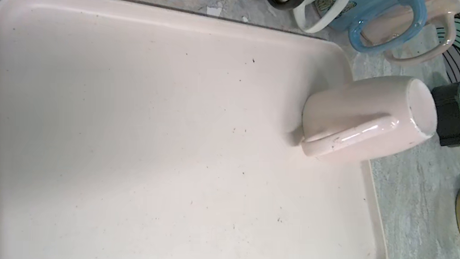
If the image were rotated a full 360 degrees, which side would the mug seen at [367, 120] be on, right or left?

Right.

If a hand at the photo's centre reaches for the mug, does it go right or left?

Right.

